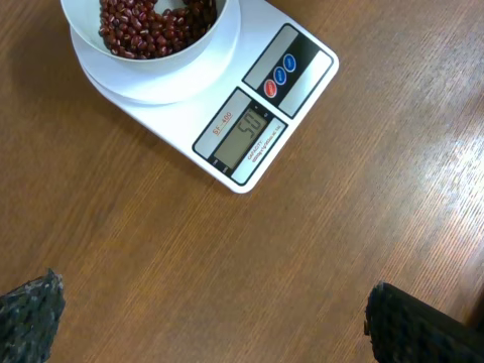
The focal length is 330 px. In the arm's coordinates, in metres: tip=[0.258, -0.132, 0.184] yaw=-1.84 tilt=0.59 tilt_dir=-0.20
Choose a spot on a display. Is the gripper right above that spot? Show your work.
Display: at (250, 126)
Where the gripper would land: (228, 249)
Gap right in the picture ~ 0.018 m
Gap up in the picture ~ 0.107 m
Picture right, in the arm's axes = (cos(yaw), sin(yaw)) = (cos(-1.84), sin(-1.84)) = (-0.266, -0.964)
Picture up, in the arm's axes = (-sin(yaw), cos(yaw)) = (0.964, -0.266)
Move = gap right * picture right + gap up * picture up = 0.018 * (-0.266, -0.964) + 0.107 * (0.964, -0.266) = (0.098, -0.046) m
Goal = tip + move = (0.258, -0.132) + (0.098, -0.046) = (0.356, -0.178) m
Distance to move = sqrt(0.098**2 + (-0.046)**2) = 0.108 m
Lined up (within 0.02 m)? 0.108 >= 0.02, so no
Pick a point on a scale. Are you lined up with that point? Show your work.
Scale: at (225, 107)
Where the gripper would land: (228, 249)
Gap right in the picture ~ -0.003 m
Gap up in the picture ~ 0.121 m
Picture right, in the arm's axes = (cos(yaw), sin(yaw)) = (cos(-1.84), sin(-1.84)) = (-0.266, -0.964)
Picture up, in the arm's axes = (-sin(yaw), cos(yaw)) = (0.964, -0.266)
Move = gap right * picture right + gap up * picture up = -0.003 * (-0.266, -0.964) + 0.121 * (0.964, -0.266) = (0.117, -0.029) m
Goal = tip + move = (0.258, -0.132) + (0.117, -0.029) = (0.375, -0.161) m
Distance to move = sqrt(0.117**2 + (-0.029)**2) = 0.121 m
Lined up (within 0.02 m)? 0.121 >= 0.02, so no
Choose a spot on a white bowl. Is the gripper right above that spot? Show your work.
White bowl: at (84, 24)
Where the gripper would land: (228, 249)
Gap right in the picture ~ -0.109 m
Gap up in the picture ~ 0.168 m
Picture right, in the arm's axes = (cos(yaw), sin(yaw)) = (cos(-1.84), sin(-1.84)) = (-0.266, -0.964)
Picture up, in the arm's axes = (-sin(yaw), cos(yaw)) = (0.964, -0.266)
Move = gap right * picture right + gap up * picture up = -0.109 * (-0.266, -0.964) + 0.168 * (0.964, -0.266) = (0.191, 0.060) m
Goal = tip + move = (0.258, -0.132) + (0.191, 0.060) = (0.449, -0.072) m
Distance to move = sqrt(0.191**2 + 0.060**2) = 0.200 m
Lined up (within 0.02 m)? 0.200 >= 0.02, so no
